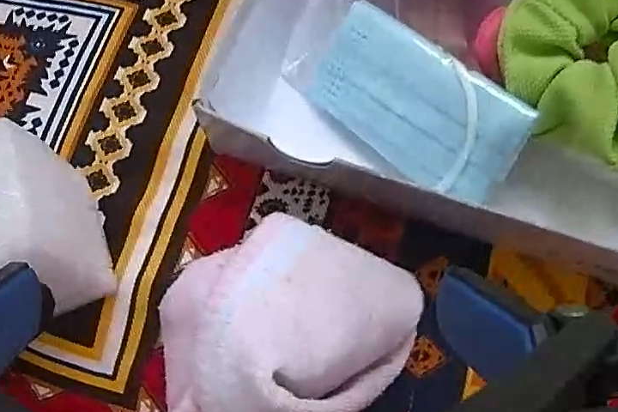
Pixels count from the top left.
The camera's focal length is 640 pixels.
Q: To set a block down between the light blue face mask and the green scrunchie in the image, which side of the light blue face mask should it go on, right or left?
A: Right
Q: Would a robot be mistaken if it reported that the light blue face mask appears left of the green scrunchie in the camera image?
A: No
